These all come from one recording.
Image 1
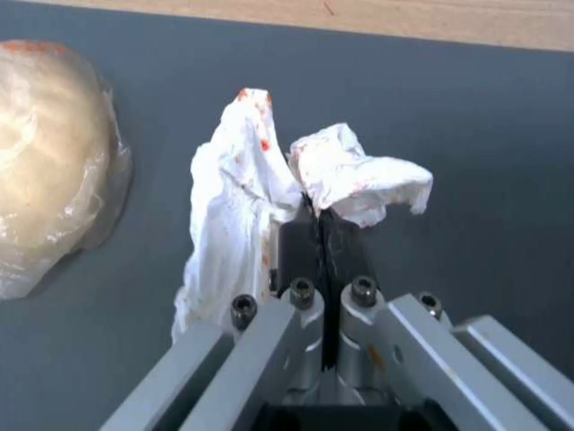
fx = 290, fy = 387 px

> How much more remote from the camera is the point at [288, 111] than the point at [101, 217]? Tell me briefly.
Looks like 38 millimeters.
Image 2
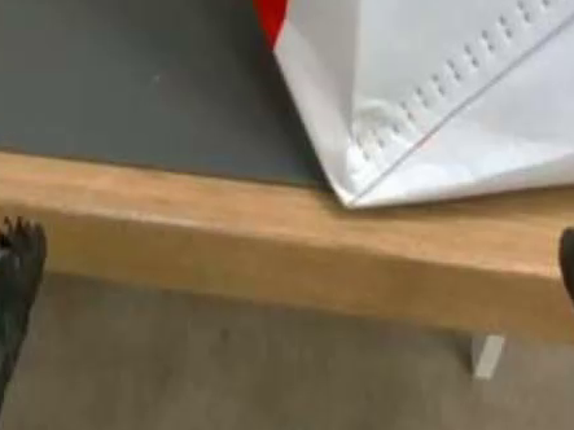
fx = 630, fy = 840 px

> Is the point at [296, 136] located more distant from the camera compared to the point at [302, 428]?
no
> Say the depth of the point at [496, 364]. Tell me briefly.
I'd estimate 1143 millimeters.
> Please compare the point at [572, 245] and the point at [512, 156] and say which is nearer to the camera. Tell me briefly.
Going with the point at [572, 245].
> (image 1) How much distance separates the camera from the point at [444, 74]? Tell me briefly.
Estimated at 190 millimeters.
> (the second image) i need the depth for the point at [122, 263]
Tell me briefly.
About 215 millimeters.
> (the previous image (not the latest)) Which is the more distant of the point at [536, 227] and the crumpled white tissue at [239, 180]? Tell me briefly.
Probably the point at [536, 227].
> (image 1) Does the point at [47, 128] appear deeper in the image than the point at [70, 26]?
no
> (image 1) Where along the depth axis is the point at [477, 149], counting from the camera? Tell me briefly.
Roughly 168 millimeters.
